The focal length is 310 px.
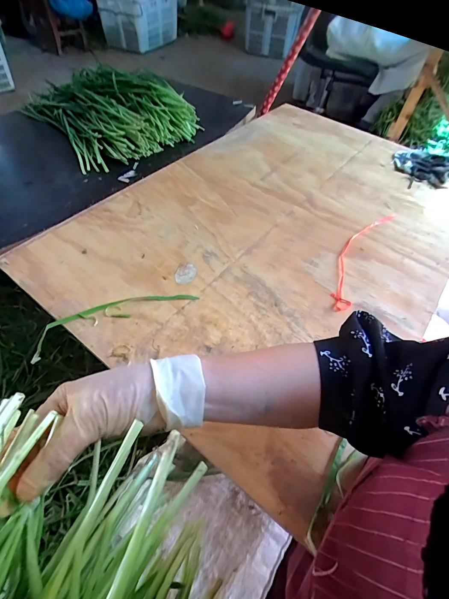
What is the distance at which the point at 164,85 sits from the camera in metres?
0.771

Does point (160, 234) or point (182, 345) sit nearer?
point (182, 345)

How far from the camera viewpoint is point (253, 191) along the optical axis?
682mm

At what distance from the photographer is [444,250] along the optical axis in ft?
2.018

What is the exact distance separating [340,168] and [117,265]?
0.606 m

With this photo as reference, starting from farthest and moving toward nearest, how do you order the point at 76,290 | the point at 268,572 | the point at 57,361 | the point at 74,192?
the point at 57,361 > the point at 74,192 > the point at 76,290 > the point at 268,572

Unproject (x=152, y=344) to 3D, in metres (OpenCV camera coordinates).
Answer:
(-0.100, 0.062, 0.435)

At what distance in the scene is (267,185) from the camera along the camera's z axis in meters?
0.699

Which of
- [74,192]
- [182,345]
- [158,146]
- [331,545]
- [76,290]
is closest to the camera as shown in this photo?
[331,545]

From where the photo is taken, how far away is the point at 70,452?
0.202 m

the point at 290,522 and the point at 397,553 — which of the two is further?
the point at 290,522

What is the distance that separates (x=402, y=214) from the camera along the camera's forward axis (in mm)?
696

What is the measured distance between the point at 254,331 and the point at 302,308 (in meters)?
0.091

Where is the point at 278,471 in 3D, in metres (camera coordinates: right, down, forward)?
(0.061, 0.194, 0.353)

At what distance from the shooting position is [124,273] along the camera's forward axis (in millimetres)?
514

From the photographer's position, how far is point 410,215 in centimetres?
68.9

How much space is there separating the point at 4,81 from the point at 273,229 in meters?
2.585

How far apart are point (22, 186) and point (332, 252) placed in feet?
2.185

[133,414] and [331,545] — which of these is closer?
[133,414]

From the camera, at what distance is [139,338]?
441mm

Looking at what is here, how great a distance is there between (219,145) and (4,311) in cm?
75.5

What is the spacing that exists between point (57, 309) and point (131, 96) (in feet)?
2.026

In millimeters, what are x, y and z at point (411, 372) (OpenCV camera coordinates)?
(140, 55, 236)
